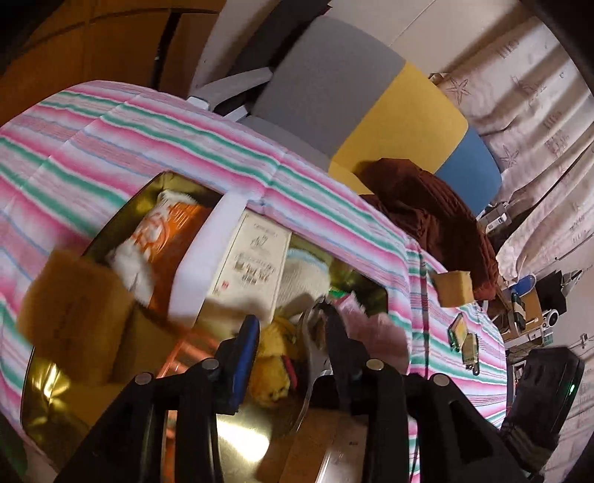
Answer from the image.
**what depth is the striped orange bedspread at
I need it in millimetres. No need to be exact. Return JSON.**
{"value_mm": null}

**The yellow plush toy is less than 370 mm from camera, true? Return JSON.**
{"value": true}

